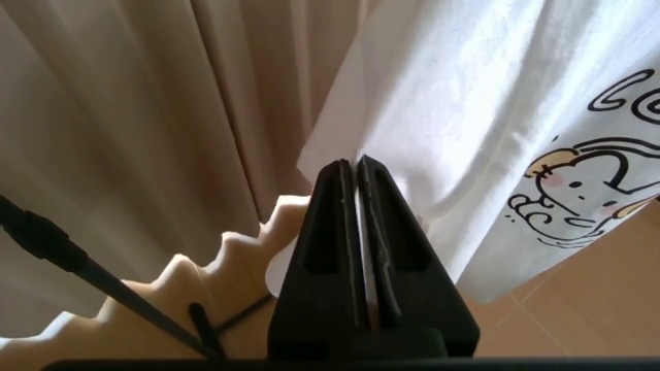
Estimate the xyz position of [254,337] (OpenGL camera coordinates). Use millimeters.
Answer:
(-230, -488, -1073)

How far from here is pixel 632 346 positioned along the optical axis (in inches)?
42.03

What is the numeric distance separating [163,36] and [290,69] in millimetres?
322

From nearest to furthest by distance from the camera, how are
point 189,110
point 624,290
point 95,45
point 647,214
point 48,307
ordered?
point 95,45 → point 189,110 → point 48,307 → point 624,290 → point 647,214

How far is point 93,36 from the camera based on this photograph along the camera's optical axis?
55.6 cm

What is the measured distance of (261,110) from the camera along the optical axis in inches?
37.44

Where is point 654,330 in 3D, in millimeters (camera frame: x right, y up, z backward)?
(1079, -478, -1096)

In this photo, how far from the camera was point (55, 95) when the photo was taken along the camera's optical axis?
1.900ft

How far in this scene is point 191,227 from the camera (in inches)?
40.68

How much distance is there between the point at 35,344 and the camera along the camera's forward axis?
1066mm

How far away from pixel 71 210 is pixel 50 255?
500mm

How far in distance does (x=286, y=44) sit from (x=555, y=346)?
1.223 meters

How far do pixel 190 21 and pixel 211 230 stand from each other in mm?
705

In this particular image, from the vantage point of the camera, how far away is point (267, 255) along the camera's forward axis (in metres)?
1.224

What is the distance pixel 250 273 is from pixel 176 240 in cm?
28.4

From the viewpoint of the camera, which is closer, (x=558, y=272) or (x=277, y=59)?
(x=277, y=59)

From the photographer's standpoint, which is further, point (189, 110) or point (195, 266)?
point (195, 266)

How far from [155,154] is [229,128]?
0.181 metres

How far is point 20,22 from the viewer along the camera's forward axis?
493 millimetres

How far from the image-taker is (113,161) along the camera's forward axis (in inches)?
28.92

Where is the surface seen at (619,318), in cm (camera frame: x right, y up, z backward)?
(98.6, -45.0, -111.7)

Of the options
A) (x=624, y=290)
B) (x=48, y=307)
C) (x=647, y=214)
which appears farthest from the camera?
(x=647, y=214)

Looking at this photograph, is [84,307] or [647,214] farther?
[647,214]
